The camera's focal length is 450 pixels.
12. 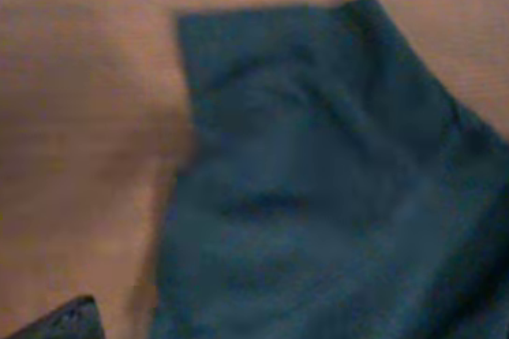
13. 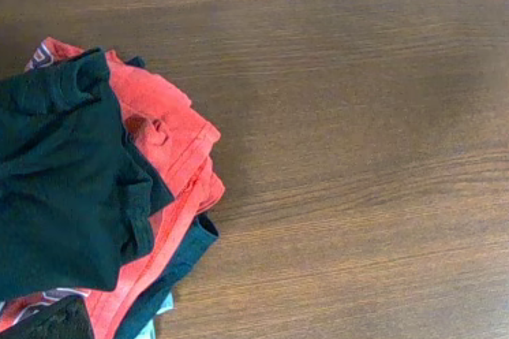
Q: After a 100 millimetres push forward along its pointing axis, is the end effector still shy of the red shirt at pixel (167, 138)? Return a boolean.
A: true
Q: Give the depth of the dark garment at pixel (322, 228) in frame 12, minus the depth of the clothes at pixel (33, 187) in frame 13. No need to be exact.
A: -108 millimetres
